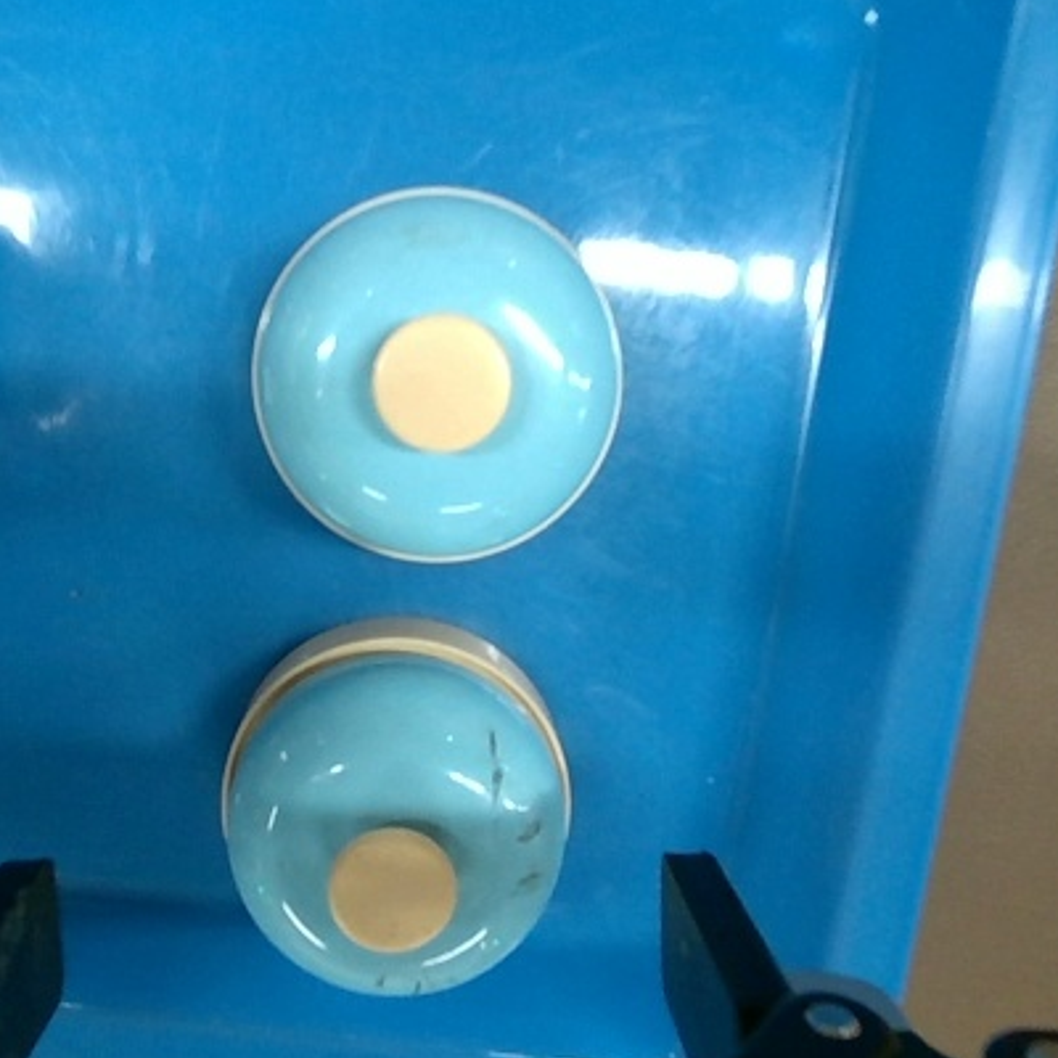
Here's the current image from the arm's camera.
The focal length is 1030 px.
depth at the blue bell at pixel x=398, y=845	15.7 centimeters
width of the blue bell at pixel x=398, y=845 in scene	5.9 centimeters
